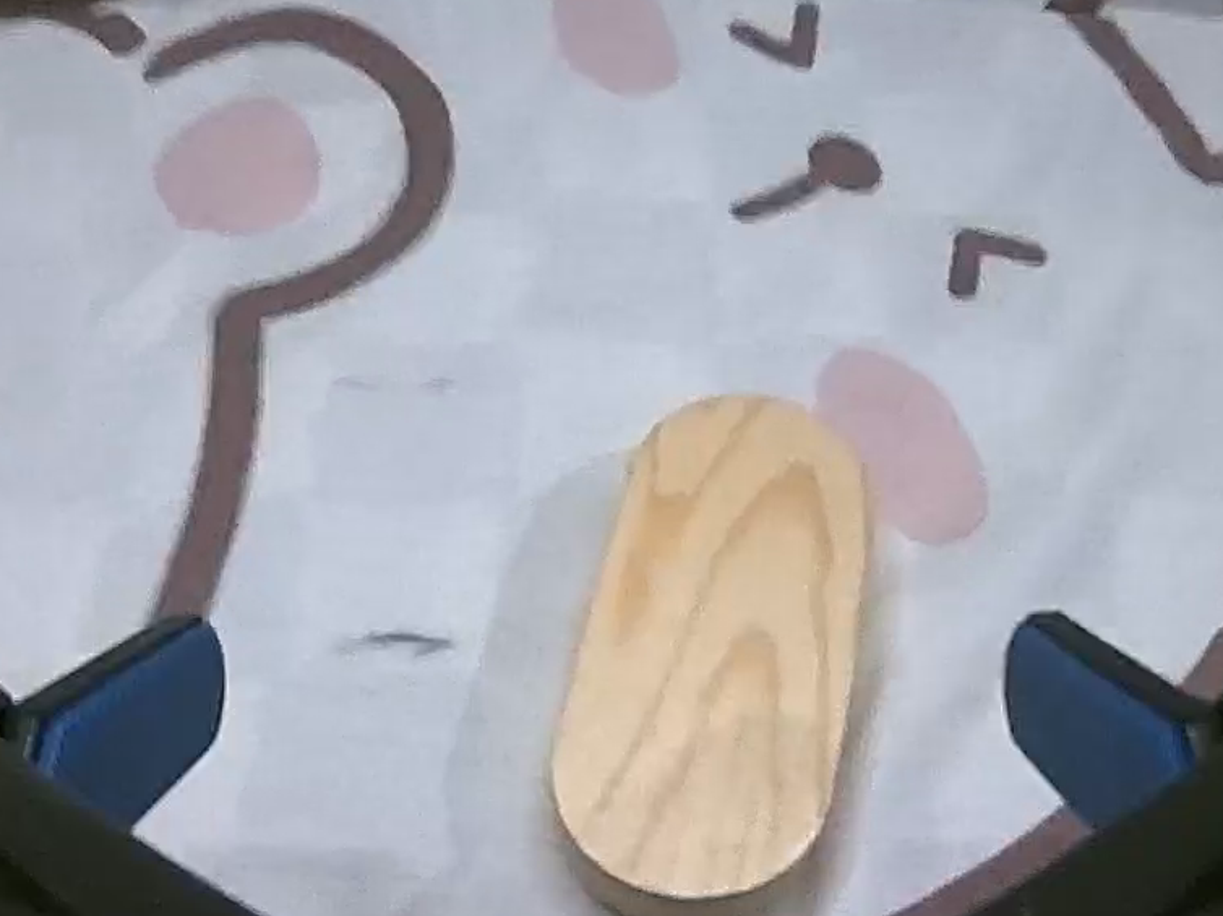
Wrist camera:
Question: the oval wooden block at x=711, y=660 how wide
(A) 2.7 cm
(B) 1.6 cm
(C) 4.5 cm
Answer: C

